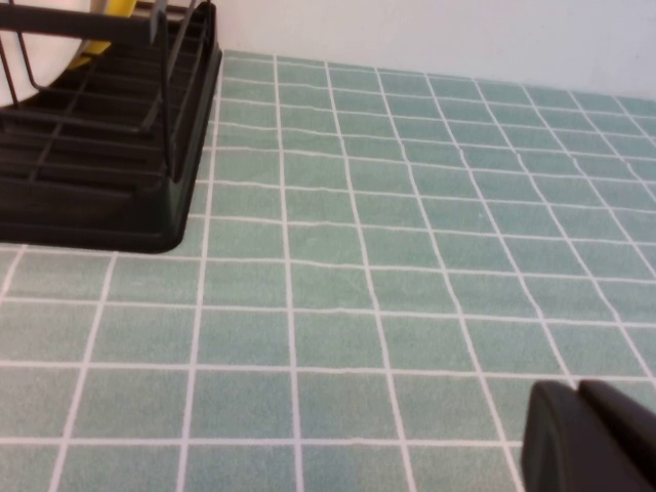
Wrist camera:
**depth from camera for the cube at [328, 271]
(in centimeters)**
cube not visible

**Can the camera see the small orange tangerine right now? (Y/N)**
N

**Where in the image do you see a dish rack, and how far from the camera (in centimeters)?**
[104, 196], 32.0 cm

